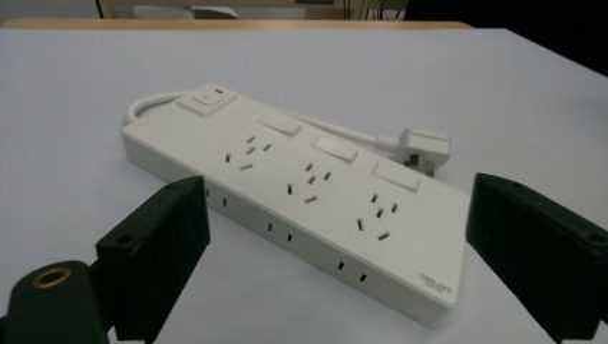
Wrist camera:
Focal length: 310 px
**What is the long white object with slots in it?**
It is a power strip.

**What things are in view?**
A white power strip with its cord and plug, a pale tabletop and black gripper fingers are in view.

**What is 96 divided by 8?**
It's 12.

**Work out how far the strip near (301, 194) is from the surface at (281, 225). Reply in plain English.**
Just about 2.2 centimetres.

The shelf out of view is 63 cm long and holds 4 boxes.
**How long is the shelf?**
The shelf is 63 cm long.

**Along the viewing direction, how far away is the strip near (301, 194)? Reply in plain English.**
It's 17.9 centimetres away.

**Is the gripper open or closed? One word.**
Open

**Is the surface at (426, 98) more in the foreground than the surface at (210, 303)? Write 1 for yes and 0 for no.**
0

